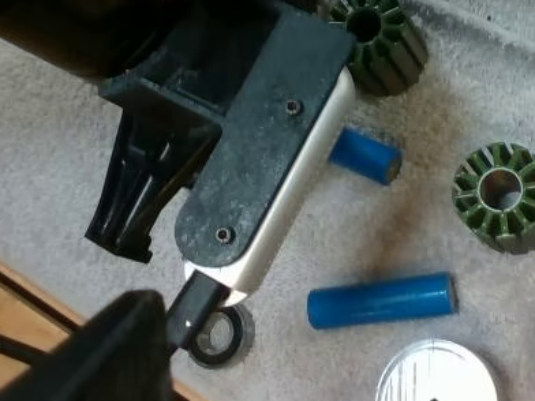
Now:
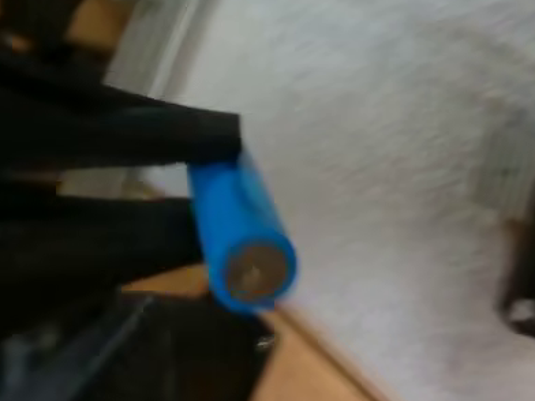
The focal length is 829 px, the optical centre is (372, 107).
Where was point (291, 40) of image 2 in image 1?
out of view
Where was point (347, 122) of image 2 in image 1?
hidden
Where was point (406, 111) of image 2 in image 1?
hidden
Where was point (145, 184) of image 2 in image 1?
out of view
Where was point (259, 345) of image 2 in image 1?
out of view
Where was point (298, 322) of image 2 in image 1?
out of view
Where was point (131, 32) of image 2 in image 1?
out of view
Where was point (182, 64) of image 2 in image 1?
out of view
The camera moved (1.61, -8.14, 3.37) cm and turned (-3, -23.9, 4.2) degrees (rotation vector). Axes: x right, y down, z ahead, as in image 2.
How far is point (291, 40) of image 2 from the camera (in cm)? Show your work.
In image 1: out of view, so can't triangulate
Depth ≈ 54.8 cm
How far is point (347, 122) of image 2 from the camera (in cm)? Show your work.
In image 1: hidden, so can't triangulate
Depth ≈ 49.5 cm
